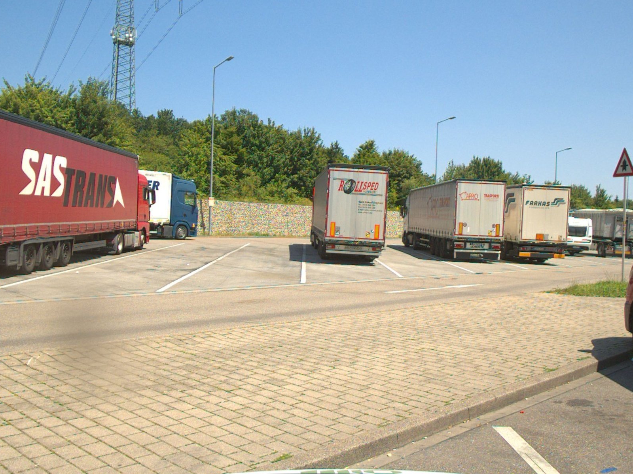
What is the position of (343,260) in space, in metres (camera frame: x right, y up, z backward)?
(1.26, -1.01, -29.28)

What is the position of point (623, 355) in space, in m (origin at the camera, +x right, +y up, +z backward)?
(3.83, -1.41, -7.98)

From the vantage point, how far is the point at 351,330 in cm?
904

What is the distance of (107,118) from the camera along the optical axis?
45.5 meters

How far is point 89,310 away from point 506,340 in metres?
7.39

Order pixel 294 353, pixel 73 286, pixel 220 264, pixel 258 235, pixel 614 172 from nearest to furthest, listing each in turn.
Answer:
pixel 294 353, pixel 73 286, pixel 614 172, pixel 220 264, pixel 258 235

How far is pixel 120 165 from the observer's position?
25.3 metres

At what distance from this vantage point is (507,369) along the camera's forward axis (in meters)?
6.96

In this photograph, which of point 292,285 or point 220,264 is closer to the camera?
point 292,285

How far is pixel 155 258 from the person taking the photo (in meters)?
25.0

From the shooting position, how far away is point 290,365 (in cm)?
678

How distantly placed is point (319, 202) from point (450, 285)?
14614 mm

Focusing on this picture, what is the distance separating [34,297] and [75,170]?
306 inches

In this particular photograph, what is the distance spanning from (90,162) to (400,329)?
16.0 metres

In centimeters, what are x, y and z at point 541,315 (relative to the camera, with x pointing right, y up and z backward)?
(393, -131, -1117)

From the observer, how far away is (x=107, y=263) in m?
22.2

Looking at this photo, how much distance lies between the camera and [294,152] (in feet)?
194

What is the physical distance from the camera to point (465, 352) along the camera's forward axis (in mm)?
7685

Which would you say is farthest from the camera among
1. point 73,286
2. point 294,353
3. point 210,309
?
point 73,286

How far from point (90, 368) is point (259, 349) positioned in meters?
1.94

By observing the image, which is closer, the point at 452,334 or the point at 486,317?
the point at 452,334

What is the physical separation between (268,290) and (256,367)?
971 centimetres
